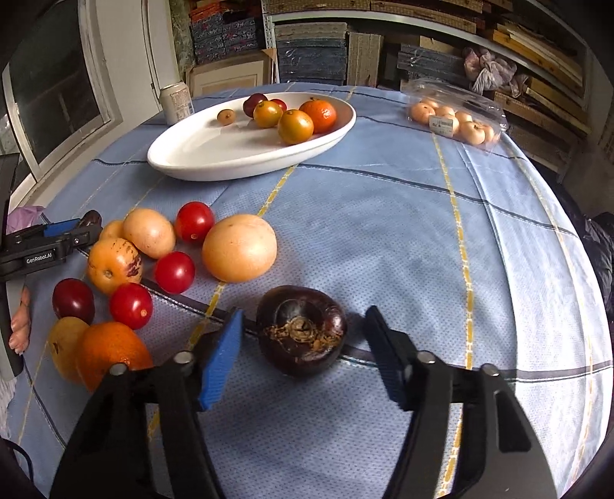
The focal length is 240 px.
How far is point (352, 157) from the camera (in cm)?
23.4
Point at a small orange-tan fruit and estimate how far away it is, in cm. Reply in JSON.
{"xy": [421, 111], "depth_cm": 29.7}
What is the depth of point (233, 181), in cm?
21.6
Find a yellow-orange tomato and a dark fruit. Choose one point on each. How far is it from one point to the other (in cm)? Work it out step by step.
Yellow-orange tomato: at (295, 127), depth ≈ 21.8 cm
Dark fruit: at (301, 323), depth ≈ 10.7 cm
Gap in the image plane ≈ 16.2 cm
Depth gap = 21.8 - 10.7 = 11.1 cm
Straight-line distance = √(gap in the image plane² + depth gap²) = √(16.2² + 11.1²) = 19.6 cm
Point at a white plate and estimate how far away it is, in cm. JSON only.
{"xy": [197, 147], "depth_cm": 27.1}
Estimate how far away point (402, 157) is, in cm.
23.5
